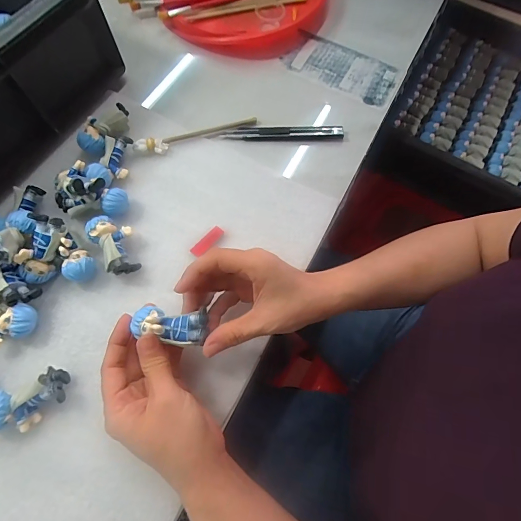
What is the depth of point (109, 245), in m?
0.328
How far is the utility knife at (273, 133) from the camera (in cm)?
41.3
